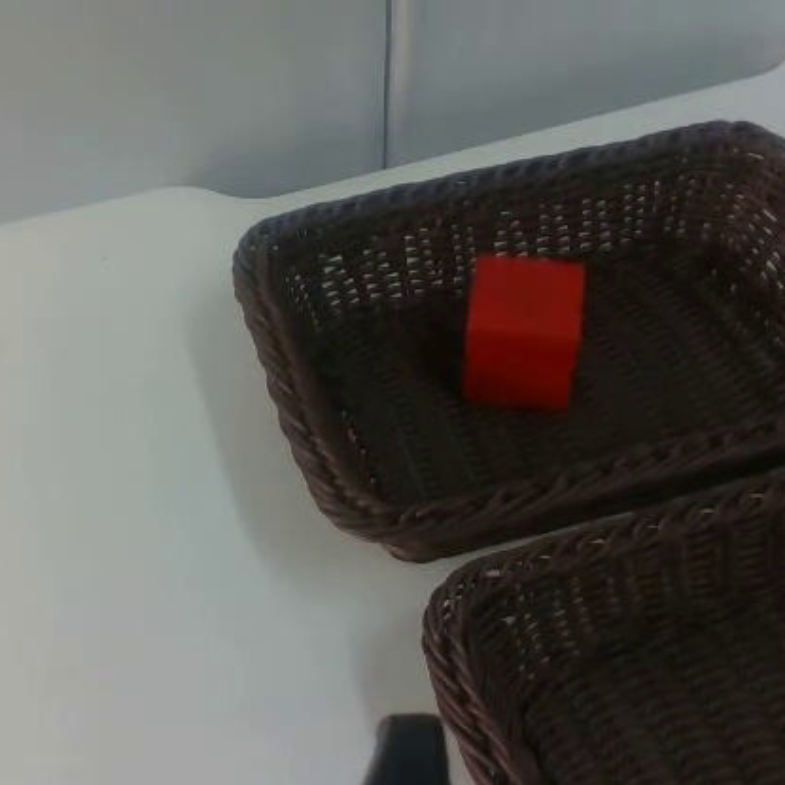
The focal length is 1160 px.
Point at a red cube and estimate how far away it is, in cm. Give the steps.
Location: (523, 331)
Edge pixels: (515, 407), (532, 259)
Apparent size = √((532 - 515)² + (407 - 259)²) = 149 px
Actual size ≈ 6.8 cm
Depth = focal length · actual size / apparent size = 1160 · 6.8 / 149 = 52.9 cm
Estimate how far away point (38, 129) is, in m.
0.611
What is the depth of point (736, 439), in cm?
47.5
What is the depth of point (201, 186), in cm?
67.7
